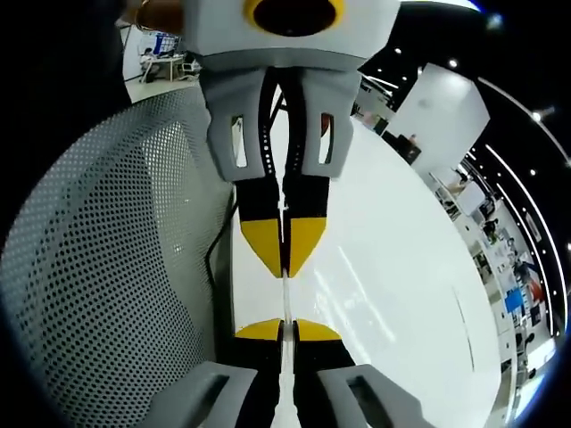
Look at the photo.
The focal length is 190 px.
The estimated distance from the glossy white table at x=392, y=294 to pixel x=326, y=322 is 0.144 m.
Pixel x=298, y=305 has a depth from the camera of 0.198 m.
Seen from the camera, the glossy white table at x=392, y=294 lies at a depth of 0.262 m.
